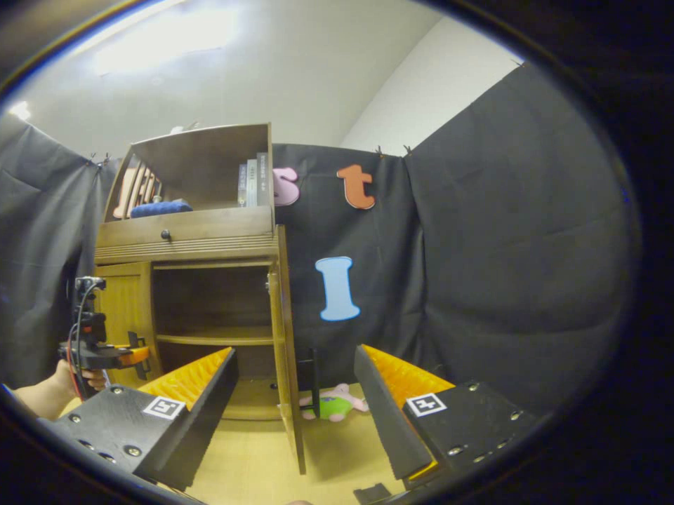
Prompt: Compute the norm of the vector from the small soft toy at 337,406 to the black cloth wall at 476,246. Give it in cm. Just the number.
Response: 86.0

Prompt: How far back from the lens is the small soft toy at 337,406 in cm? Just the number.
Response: 53.1

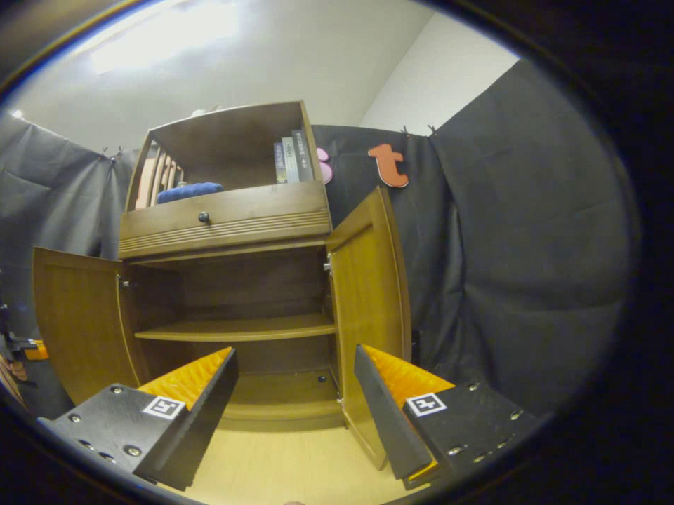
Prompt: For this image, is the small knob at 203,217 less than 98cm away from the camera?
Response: yes

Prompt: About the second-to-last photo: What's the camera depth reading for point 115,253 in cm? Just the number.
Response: 39.4

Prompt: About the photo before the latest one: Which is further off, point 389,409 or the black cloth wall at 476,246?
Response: black cloth wall at 476,246

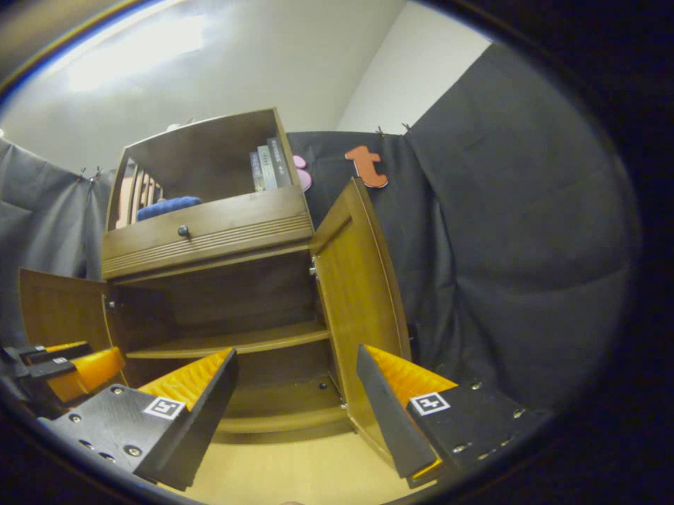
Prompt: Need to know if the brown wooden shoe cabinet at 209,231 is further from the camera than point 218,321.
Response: no

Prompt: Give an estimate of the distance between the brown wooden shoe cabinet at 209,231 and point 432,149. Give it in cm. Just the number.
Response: 120.3

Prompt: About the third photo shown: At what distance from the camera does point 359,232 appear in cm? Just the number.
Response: 23.9

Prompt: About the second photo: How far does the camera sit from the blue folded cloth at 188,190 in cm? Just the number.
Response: 47.5

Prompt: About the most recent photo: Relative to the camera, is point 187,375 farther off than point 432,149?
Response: no

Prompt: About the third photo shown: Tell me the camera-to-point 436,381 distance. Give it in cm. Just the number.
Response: 9.4

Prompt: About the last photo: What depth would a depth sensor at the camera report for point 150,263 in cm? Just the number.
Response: 37.8

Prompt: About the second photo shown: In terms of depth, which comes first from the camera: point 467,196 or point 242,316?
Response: point 242,316

